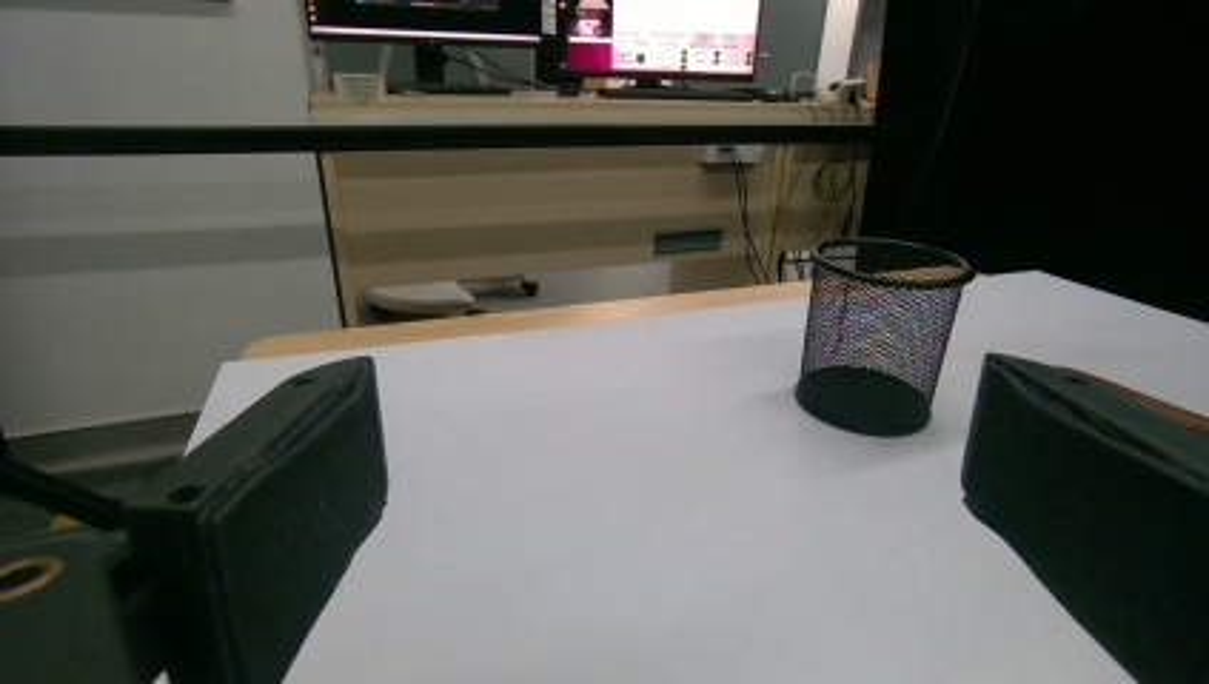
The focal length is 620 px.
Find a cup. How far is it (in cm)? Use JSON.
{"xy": [879, 334], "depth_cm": 34.3}
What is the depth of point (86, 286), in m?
1.235
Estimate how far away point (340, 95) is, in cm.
129.6
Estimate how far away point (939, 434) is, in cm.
37.0
